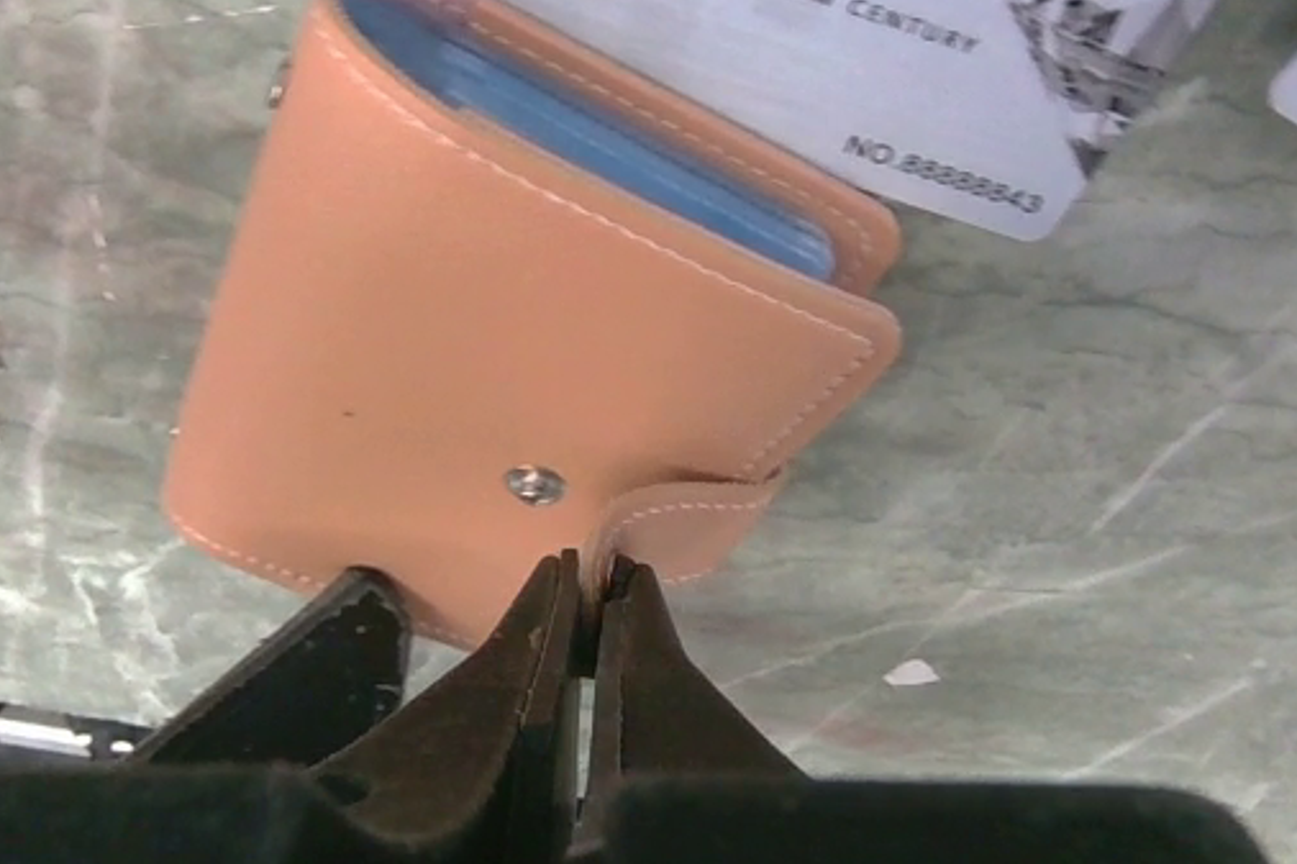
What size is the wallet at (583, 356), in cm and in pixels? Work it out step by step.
True size ≈ 7.6 cm
Endpoints: (238, 234), (812, 438)
Size in the image = sqrt((812 - 238)^2 + (438 - 234)^2) = 609 px
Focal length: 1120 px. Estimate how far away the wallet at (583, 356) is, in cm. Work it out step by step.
Depth = focal length * true size / size in the image = 1120 * 7.6 / 609 = 14.0 cm
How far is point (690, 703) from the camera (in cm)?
9.2
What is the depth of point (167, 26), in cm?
13.5
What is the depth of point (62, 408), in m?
0.190
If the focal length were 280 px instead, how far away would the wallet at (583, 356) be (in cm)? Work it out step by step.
Depth = focal length * true size / size in the image = 280 * 7.6 / 609 = 3.5 cm
